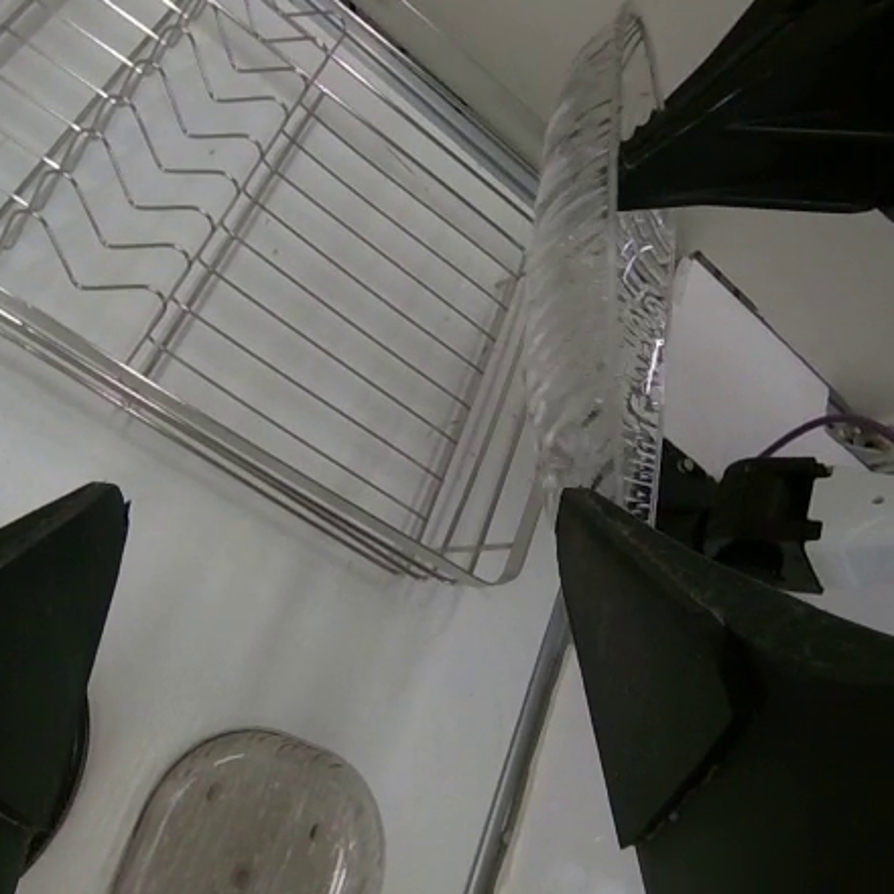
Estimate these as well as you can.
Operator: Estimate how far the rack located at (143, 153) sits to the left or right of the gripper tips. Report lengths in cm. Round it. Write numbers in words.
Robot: Left fourteen centimetres
